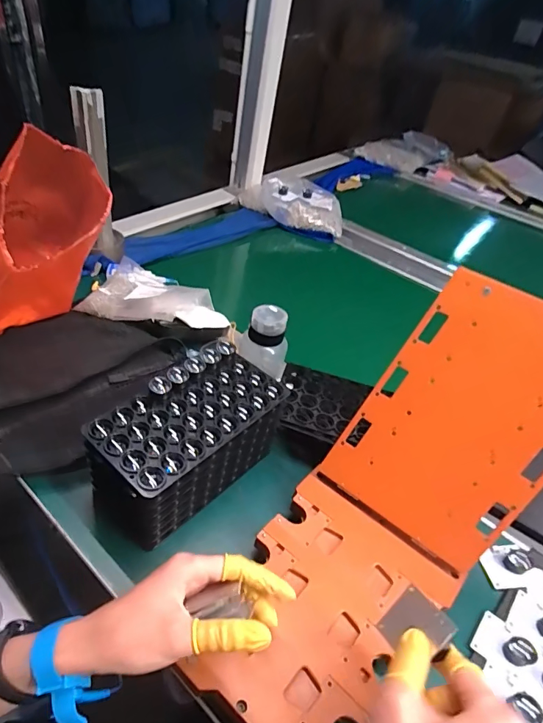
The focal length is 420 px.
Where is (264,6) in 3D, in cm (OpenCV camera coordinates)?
(-3.3, -67.8, 94.1)

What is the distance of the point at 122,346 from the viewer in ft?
1.789

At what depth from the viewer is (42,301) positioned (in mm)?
604

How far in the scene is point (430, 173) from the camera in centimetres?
139.9

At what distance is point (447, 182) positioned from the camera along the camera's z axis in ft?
4.494

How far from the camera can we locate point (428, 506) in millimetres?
410

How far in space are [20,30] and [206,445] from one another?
1.802 m

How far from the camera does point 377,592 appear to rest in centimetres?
37.3

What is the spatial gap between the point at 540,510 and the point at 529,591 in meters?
0.104

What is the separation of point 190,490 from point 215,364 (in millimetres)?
137

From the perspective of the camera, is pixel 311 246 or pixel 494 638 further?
pixel 311 246

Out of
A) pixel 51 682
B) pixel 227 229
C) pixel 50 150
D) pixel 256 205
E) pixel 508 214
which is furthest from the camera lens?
pixel 508 214

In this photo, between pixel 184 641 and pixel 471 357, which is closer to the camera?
pixel 184 641

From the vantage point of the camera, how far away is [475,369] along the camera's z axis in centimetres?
41.7

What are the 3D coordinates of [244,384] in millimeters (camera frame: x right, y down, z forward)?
(-33, 29, 443)

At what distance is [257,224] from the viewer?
0.970 meters

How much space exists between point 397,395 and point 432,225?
43.77 inches

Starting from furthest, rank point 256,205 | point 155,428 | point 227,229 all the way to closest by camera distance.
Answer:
point 256,205
point 227,229
point 155,428

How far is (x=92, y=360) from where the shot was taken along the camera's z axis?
1.686ft

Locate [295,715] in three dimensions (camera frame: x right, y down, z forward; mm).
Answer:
(17, 264, 283)

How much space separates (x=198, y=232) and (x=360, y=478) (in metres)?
0.662

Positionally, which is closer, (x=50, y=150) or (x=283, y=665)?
(x=283, y=665)

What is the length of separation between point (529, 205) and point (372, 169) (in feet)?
1.348
